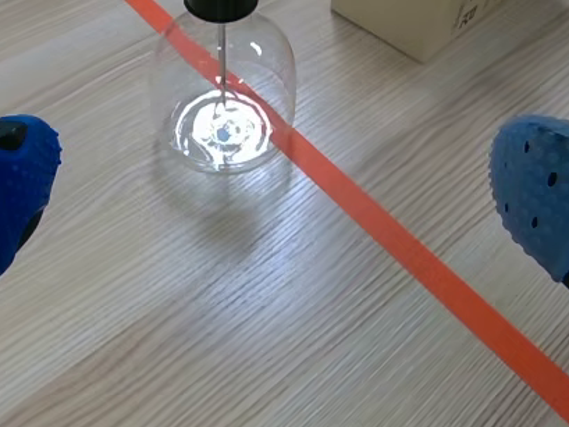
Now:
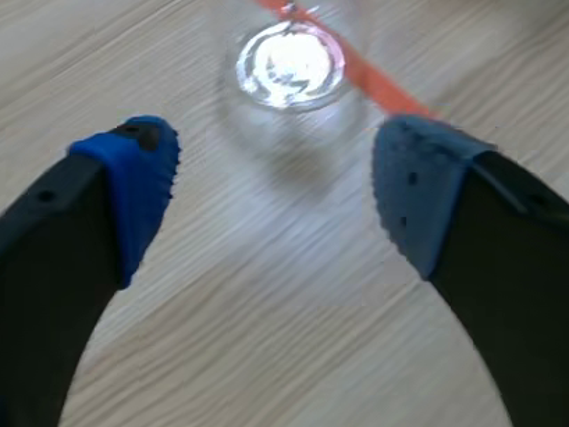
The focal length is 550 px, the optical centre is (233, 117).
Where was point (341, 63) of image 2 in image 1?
[268, 130]
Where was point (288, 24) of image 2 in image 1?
[221, 93]
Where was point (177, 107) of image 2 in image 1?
[115, 166]
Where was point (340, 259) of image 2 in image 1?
[260, 314]
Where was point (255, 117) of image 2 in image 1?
[188, 178]
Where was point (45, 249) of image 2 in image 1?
on the gripper
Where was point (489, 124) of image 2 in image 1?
[401, 190]
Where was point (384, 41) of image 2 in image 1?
[312, 110]
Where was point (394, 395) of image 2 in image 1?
out of view
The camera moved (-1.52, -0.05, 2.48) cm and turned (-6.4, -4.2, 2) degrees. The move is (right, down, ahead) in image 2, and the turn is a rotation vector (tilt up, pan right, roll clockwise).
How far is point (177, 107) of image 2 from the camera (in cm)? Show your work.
In image 1: (115, 166)
Lens distortion: small
With the camera's turn undone = (115, 166) rotated by (6.4, 4.2, -2) degrees = (158, 108)
Parallax in x = 158 − 177 = -19 px
Pixels from centre = 158 − 233 = -75 px
Depth = (focal length × move right − pixels from centre × move ahead) / parallax = (550 × (-1.52) − (-75) × 2.48) / (-19) = (-836 − (-186)) / (-19) = -650 / (-19) = 34.2 cm
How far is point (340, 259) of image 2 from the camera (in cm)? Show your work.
In image 1: (260, 314)
Lens distortion: small
With the camera's turn undone = (260, 314) rotated by (6.4, 4.2, -2) degrees = (305, 246)
Parallax in x = 305 − 340 = -35 px
Pixels from centre = 305 − 233 = 72 px
Depth = (focal length × move right − pixels from centre × move ahead) / parallax = (550 × (-1.52) − 72 × 2.48) / (-35) = (-836 − 178.56) / (-35) = -1014.56 / (-35) = 29.0 cm
